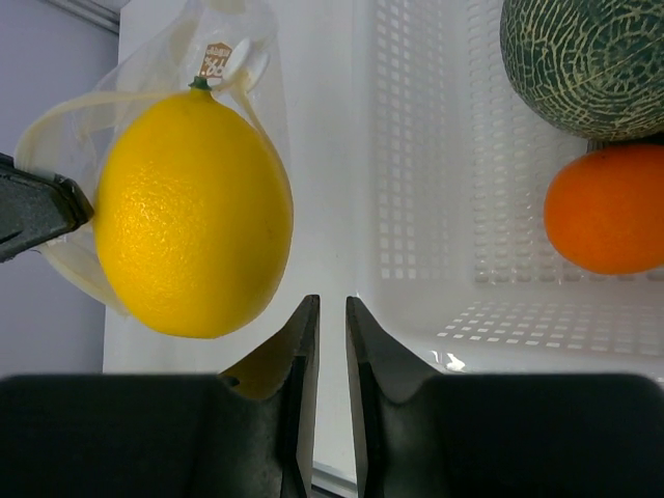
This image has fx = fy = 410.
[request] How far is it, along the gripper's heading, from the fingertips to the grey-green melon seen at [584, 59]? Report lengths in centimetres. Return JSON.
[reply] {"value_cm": 10.0}
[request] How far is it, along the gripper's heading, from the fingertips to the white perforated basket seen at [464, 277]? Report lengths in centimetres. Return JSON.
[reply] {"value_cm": 11.6}
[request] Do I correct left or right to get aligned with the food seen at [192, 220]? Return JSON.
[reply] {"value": "left"}
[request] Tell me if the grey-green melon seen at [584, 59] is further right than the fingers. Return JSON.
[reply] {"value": true}
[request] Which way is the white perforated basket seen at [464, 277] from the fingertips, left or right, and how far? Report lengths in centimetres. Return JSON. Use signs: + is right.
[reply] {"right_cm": 10.6}
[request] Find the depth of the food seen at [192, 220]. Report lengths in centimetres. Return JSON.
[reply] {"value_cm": 11.6}
